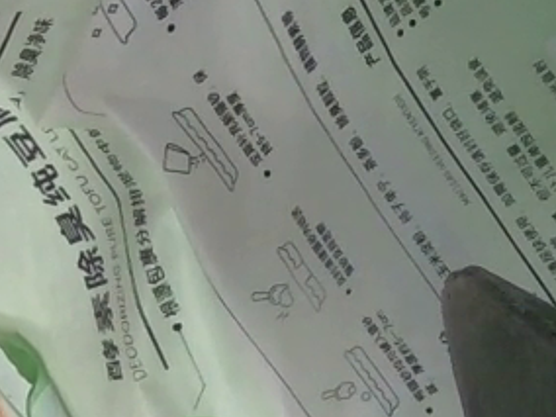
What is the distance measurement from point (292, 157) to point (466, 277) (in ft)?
0.26

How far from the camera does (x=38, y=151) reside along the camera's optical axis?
231mm

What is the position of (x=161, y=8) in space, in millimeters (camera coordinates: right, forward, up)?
(-25, 177, 42)

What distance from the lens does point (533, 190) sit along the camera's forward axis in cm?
22.8

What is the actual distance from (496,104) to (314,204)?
0.185ft

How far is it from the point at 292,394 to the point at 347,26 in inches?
3.86

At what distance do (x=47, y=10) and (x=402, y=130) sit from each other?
9.8 centimetres

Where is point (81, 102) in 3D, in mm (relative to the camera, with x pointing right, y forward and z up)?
(-44, 186, 24)

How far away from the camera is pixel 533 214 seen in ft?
0.75

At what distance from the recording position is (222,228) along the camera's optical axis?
20.3cm

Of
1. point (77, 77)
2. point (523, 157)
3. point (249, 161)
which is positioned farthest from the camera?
point (523, 157)

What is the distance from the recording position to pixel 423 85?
22.5 cm

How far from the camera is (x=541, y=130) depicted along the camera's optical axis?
0.744ft

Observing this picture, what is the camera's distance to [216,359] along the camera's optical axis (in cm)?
23.1

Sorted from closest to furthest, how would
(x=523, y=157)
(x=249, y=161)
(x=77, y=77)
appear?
(x=77, y=77) → (x=249, y=161) → (x=523, y=157)

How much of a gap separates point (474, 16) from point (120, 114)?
0.10m

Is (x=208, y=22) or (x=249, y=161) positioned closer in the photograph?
(x=208, y=22)

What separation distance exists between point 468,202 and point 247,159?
0.217 ft

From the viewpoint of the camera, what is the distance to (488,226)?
23.4cm

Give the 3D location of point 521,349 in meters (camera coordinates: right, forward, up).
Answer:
(0.032, 0.115, -0.019)

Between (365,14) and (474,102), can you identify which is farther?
(474,102)

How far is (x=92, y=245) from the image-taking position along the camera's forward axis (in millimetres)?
235

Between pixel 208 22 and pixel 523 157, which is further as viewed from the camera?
pixel 523 157
